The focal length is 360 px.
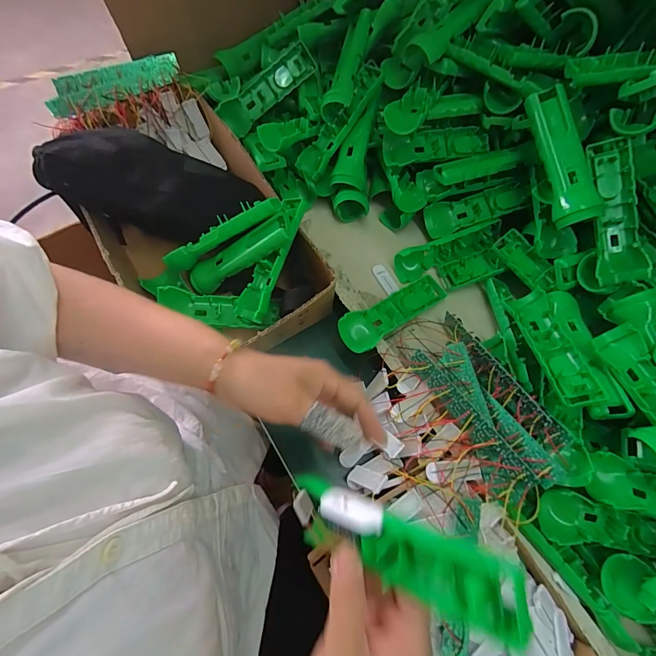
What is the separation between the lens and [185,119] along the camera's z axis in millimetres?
536

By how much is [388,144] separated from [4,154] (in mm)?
1459

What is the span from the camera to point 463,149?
49.7cm

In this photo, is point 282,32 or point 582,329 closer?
point 582,329

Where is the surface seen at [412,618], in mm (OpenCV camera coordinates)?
(51, 174, 217)

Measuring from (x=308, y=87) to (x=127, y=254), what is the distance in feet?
1.201

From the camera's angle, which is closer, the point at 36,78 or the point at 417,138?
the point at 417,138

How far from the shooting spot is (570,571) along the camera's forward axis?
33.9cm

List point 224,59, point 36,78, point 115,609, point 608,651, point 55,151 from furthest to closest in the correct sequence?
1. point 36,78
2. point 224,59
3. point 55,151
4. point 608,651
5. point 115,609

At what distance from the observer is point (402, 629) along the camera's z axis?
21.5 centimetres

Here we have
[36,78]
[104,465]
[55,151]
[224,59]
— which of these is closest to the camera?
[104,465]

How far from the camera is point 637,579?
1.082 ft

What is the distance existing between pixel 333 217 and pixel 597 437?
0.430 m

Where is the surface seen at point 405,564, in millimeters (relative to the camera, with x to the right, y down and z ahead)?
(46, 142, 219)

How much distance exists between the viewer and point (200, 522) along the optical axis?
0.942 ft

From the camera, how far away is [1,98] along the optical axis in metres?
1.265

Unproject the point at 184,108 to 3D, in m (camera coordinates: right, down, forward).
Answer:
(-0.209, -0.320, 0.528)

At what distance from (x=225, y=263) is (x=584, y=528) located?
0.485m

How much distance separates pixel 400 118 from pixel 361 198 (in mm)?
107

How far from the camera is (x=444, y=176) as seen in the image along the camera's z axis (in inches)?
18.36

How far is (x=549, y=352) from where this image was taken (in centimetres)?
40.8

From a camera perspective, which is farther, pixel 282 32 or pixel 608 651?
pixel 282 32

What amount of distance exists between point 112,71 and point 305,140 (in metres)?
0.268
